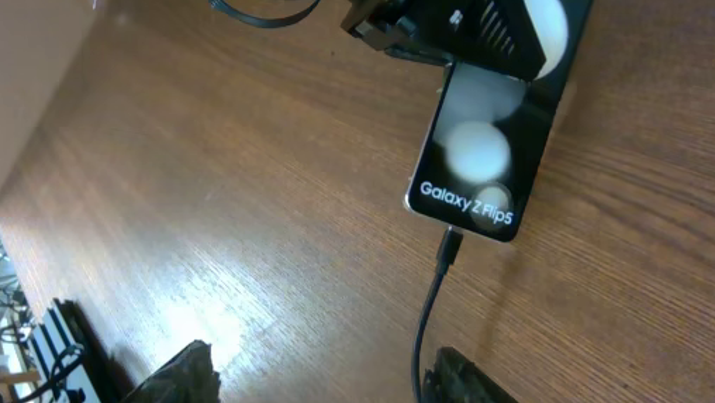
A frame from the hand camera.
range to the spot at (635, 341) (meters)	0.23
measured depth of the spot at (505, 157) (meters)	0.24
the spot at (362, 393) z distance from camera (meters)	0.29
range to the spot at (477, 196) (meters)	0.23
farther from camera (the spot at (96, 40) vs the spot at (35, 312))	spot at (96, 40)
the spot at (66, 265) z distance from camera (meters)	0.52
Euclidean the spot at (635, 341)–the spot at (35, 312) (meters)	0.61
